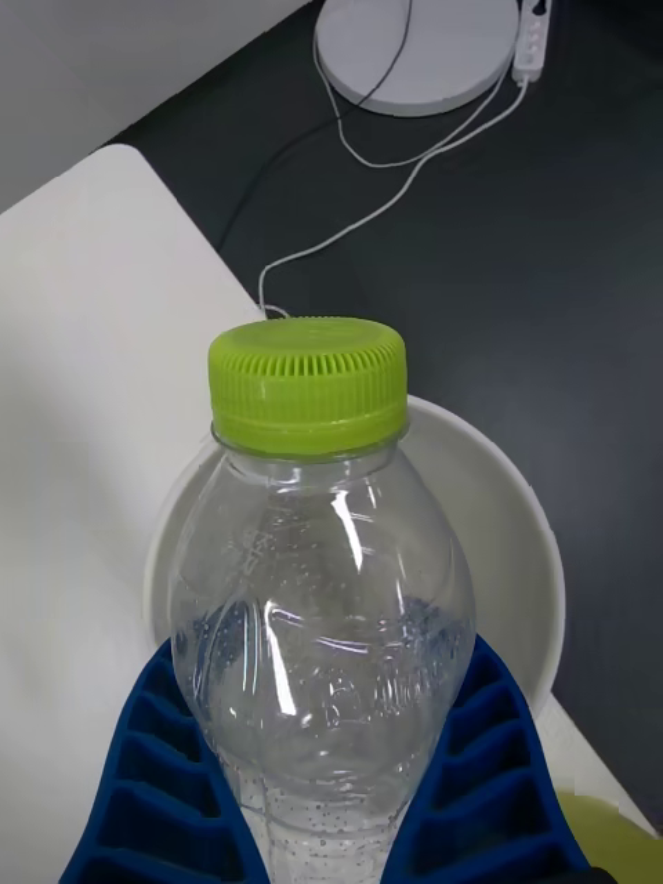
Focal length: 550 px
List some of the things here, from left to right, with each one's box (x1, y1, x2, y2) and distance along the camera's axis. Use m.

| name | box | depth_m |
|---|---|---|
| white bowl | [144, 396, 565, 715] | 0.294 |
| white round base | [316, 0, 519, 116] | 1.532 |
| white power strip | [512, 0, 552, 83] | 1.487 |

